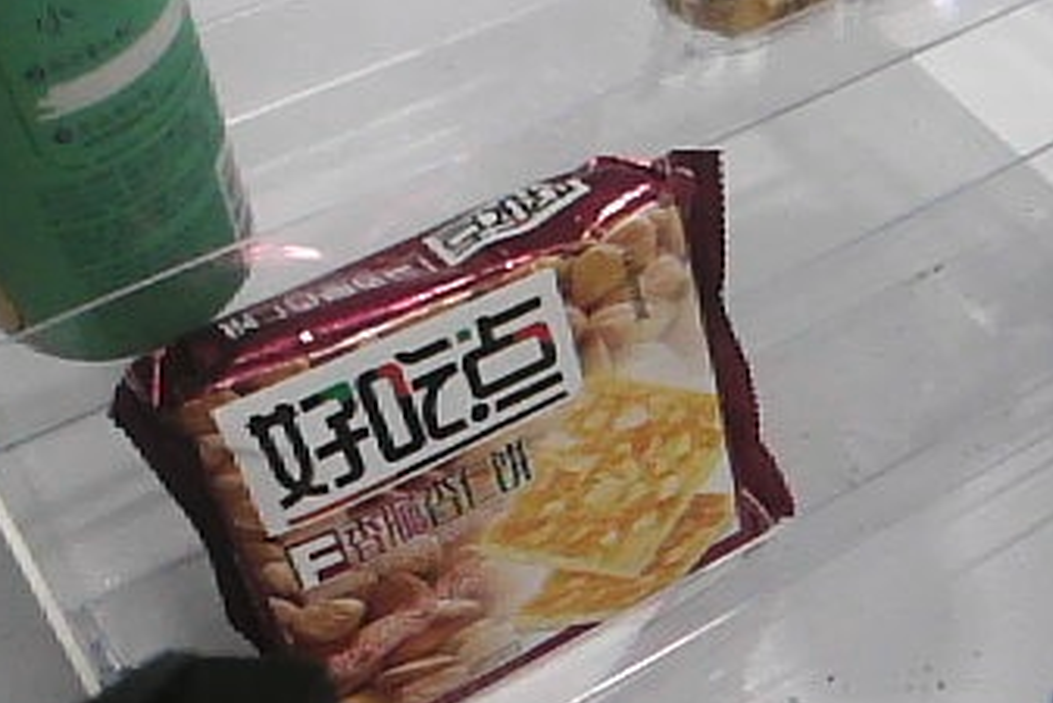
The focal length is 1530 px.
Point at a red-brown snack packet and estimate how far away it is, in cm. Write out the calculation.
Position in the image: (454, 448)
Edge pixels: (216, 572), (727, 317)
Size in the image = sqrt((727 - 216)^2 + (572 - 317)^2) = 571 px
Physical size ≈ 13.5 cm
Depth = focal length * physical size / size in the image = 1530 * 13.5 / 571 = 36.2 cm
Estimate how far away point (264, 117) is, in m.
0.554
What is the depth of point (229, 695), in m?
0.107
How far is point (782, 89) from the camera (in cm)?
41.4
